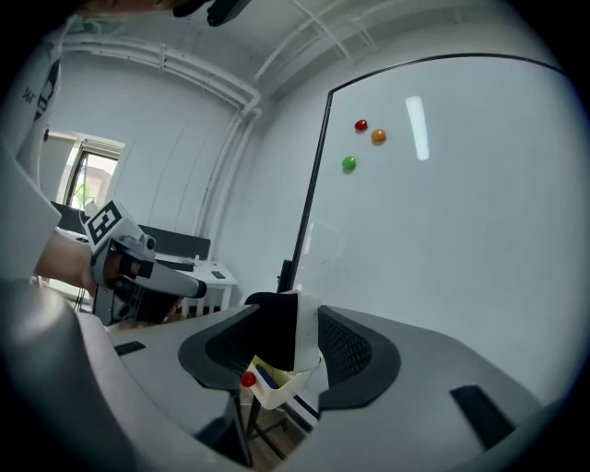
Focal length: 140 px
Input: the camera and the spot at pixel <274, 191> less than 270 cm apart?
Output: yes
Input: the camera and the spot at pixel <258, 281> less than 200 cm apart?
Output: yes
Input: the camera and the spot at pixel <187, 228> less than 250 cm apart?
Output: yes
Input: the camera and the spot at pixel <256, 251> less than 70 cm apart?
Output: no
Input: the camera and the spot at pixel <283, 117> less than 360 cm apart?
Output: yes
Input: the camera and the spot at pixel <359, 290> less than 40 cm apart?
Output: yes
